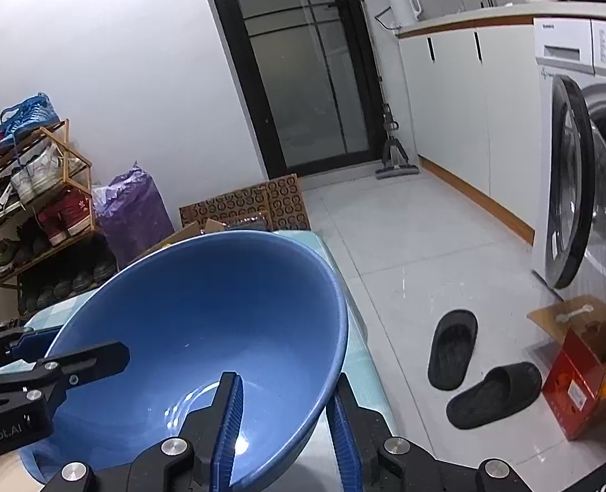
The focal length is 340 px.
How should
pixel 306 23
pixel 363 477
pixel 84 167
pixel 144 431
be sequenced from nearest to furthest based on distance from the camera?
pixel 363 477 → pixel 144 431 → pixel 84 167 → pixel 306 23

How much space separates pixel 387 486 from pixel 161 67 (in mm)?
1356

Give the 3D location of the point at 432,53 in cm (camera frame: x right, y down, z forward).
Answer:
(63.5, -96.9, 139.0)

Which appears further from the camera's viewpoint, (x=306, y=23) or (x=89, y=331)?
(x=306, y=23)

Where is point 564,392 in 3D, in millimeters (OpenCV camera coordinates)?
(590, 289, 530)

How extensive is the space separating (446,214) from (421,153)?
62.2cm

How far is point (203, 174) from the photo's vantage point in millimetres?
1291

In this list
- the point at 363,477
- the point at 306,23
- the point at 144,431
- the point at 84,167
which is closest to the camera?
the point at 363,477

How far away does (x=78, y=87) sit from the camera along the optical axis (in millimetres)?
1009

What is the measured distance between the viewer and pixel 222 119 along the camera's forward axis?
1208 millimetres

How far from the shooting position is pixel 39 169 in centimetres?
88.5

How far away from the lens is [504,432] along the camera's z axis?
0.579 m

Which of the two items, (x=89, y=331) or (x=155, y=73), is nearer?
(x=89, y=331)

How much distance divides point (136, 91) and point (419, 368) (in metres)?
1.334

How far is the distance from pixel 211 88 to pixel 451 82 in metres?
1.043

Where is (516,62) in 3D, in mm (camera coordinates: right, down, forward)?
(721, -655, 856)

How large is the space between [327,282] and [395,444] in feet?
0.279

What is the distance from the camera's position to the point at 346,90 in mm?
1830

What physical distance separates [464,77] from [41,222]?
5.824ft

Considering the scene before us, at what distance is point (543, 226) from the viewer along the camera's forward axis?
0.875m

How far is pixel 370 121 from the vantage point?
191.7 cm

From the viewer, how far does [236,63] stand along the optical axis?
65.39 inches

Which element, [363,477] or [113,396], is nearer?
[363,477]
